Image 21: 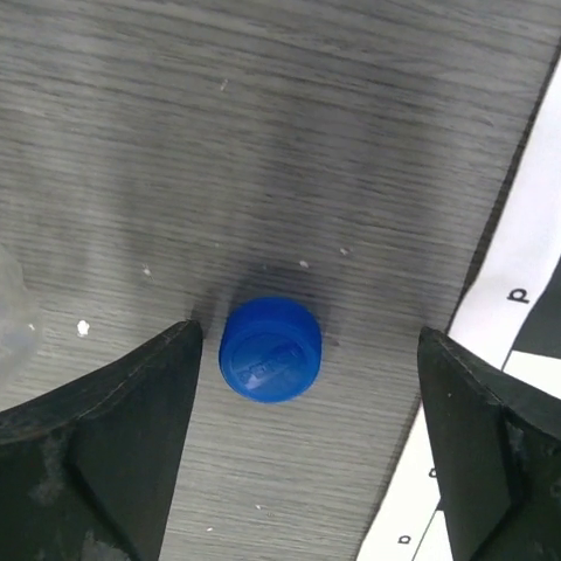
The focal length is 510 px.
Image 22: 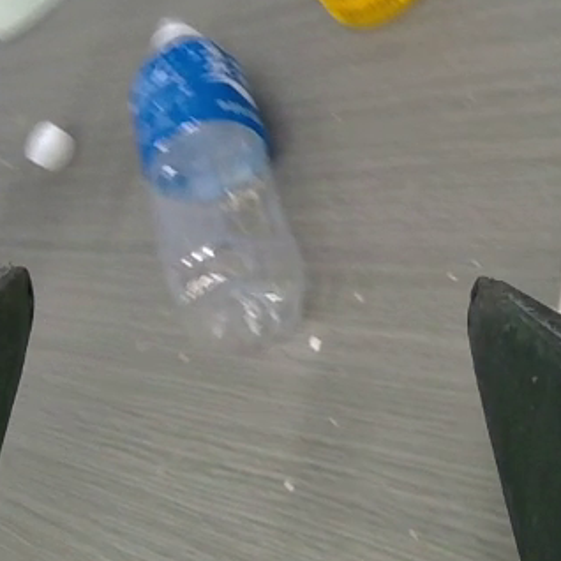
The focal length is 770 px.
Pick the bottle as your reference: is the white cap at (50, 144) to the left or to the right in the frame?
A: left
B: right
A
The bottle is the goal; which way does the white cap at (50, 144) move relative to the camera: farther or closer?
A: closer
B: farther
A
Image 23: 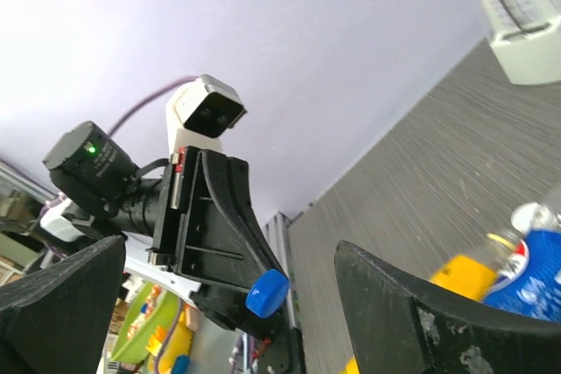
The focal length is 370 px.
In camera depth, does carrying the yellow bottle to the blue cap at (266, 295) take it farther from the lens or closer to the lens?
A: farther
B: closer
B
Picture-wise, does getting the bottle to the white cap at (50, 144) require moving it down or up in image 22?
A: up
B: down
A
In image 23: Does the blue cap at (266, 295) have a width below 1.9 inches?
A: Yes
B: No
A
